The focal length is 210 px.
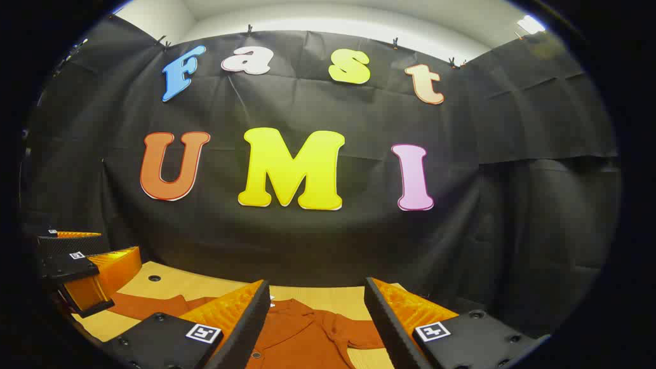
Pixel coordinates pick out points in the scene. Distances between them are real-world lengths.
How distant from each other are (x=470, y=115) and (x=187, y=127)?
4.631 ft

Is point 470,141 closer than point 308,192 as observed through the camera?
No

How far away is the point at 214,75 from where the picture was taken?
26.12 inches

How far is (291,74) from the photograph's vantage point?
2.473 feet

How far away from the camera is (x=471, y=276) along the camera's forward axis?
28.49 inches

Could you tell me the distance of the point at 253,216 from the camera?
0.652 meters

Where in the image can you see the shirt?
(297, 359)

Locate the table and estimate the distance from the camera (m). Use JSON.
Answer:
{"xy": [164, 282], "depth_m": 0.481}

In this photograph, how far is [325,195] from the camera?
702 mm

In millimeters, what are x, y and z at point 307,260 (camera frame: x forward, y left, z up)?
(684, 73, -308)

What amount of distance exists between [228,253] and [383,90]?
1017 mm

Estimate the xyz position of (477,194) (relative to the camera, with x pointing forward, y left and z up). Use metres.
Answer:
(0.840, -0.774, -0.049)

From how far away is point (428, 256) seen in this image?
77.1cm

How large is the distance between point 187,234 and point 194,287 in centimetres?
22.9

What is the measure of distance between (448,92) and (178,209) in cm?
145.3

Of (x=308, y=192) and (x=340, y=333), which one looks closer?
(x=340, y=333)

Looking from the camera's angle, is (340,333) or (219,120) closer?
(340,333)

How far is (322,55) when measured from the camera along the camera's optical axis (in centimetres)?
79.7

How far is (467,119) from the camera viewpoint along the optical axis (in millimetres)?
894
